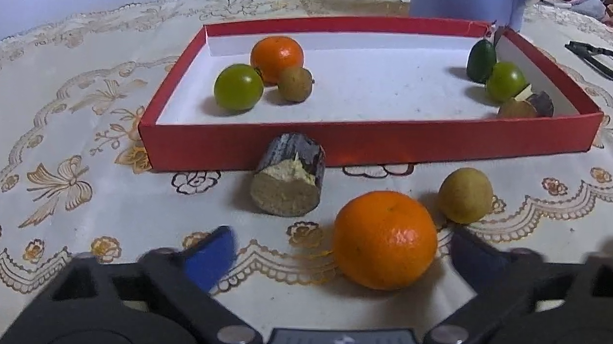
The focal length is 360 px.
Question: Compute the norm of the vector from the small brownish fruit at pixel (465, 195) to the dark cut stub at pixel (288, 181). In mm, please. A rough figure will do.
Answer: 86 millimetres or so.

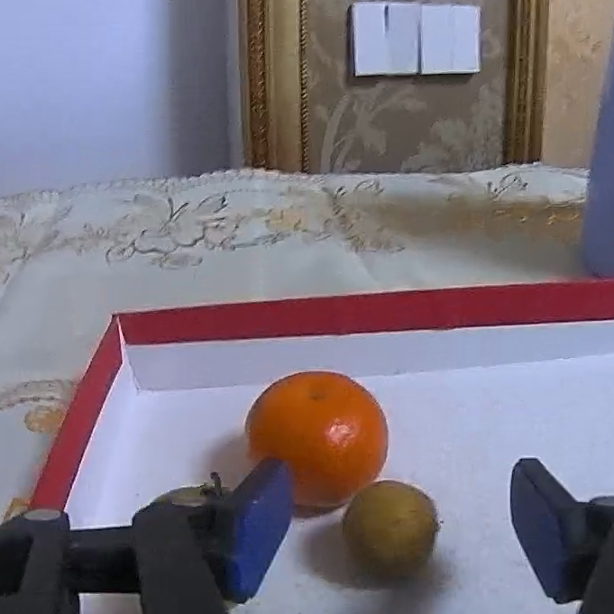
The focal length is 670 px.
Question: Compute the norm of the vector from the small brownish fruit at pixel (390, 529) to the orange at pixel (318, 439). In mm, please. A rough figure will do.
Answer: 37 millimetres or so.

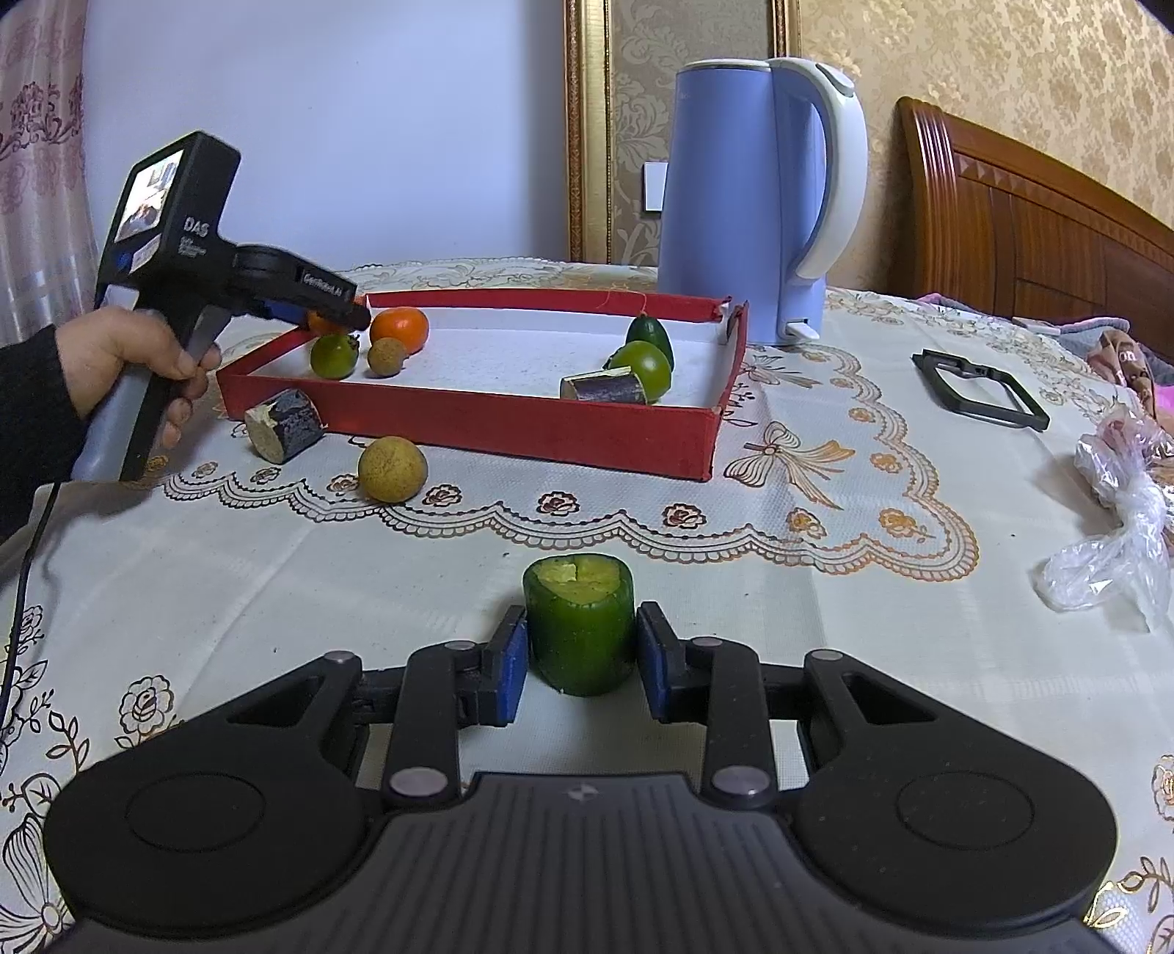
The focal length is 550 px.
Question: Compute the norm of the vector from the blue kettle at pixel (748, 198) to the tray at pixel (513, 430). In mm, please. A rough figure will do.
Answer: 266 millimetres or so.

